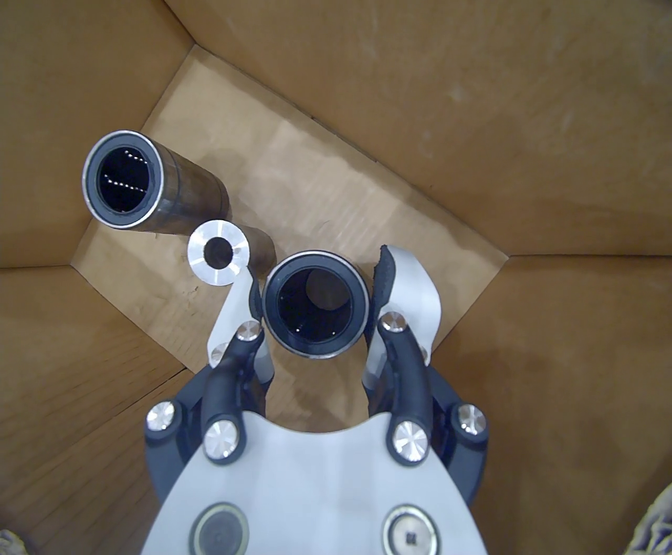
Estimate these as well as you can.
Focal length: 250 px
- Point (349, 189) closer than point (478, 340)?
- No.
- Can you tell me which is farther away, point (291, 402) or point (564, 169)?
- Point (291, 402).
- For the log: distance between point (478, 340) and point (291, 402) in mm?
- ~141mm.
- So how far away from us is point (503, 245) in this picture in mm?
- ~157mm.
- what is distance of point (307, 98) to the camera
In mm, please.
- ~156mm.
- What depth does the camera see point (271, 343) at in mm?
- ~190mm.
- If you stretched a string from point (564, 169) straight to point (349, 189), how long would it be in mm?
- ~122mm.
